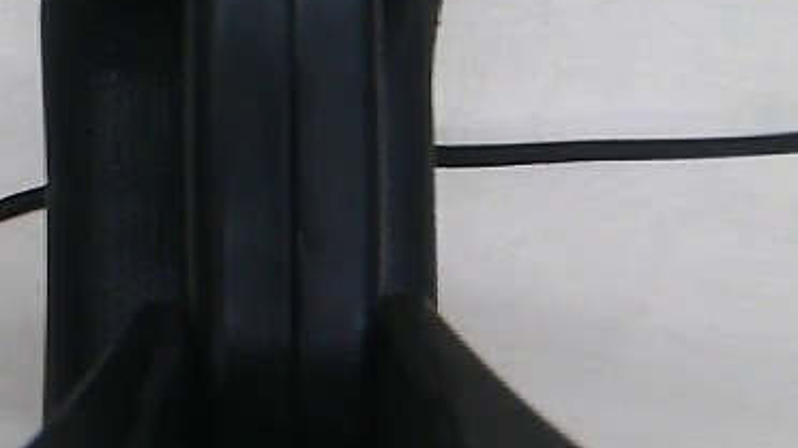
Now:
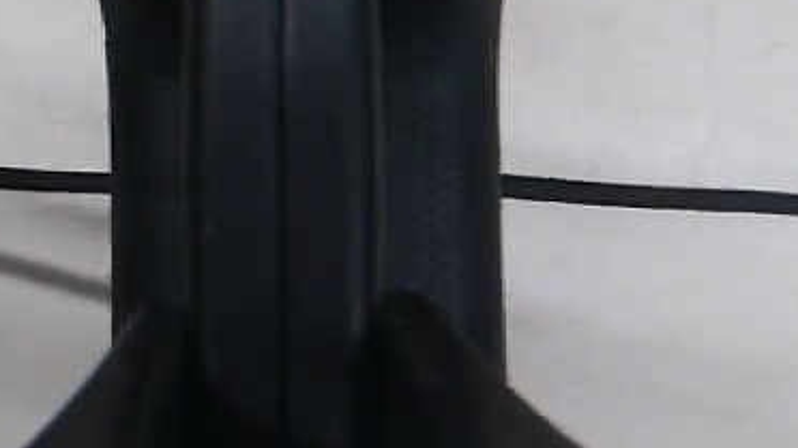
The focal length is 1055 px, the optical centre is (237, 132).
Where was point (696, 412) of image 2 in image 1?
[560, 358]
